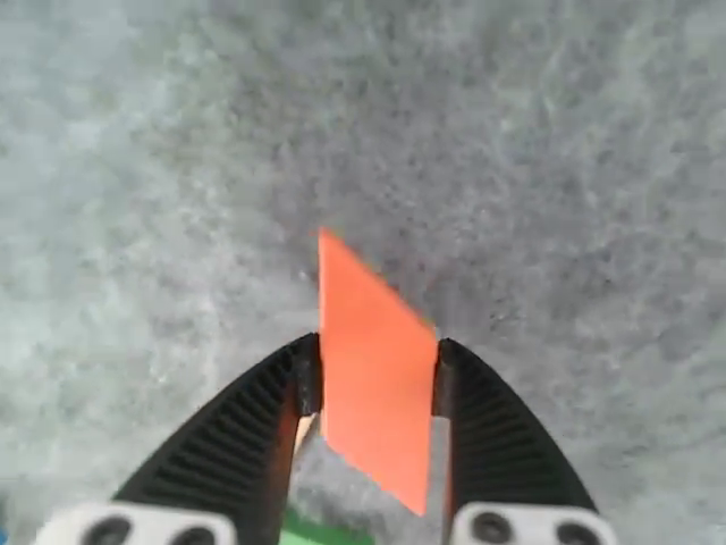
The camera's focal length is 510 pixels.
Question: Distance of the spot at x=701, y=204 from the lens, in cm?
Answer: 11.8

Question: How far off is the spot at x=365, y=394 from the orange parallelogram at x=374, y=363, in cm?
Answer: 0.8

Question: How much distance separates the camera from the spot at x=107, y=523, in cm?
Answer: 7.2

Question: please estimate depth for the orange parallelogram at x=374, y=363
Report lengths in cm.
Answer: 11.8

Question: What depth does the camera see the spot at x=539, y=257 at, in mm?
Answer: 126

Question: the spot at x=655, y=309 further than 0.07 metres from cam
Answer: yes

